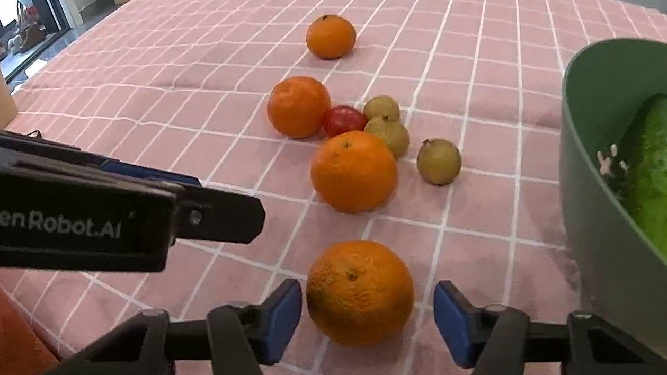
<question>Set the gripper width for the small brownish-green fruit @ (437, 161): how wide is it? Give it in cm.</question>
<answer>The span of the small brownish-green fruit @ (437, 161) from edge to edge is 2.5 cm.</answer>
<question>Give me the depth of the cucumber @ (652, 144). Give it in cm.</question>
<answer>In camera coordinates, the cucumber @ (652, 144) has a depth of 17.3 cm.</answer>
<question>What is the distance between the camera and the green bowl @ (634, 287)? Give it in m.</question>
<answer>Along the camera's viewing axis, the green bowl @ (634, 287) is 0.114 m out.</answer>
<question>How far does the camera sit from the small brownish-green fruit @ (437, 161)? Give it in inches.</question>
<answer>The small brownish-green fruit @ (437, 161) lies at roughly 8.6 in from the camera.</answer>
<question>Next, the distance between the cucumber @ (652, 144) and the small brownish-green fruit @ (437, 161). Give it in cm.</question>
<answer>A string stretched from the cucumber @ (652, 144) to the small brownish-green fruit @ (437, 161) would measure 12.3 cm.</answer>
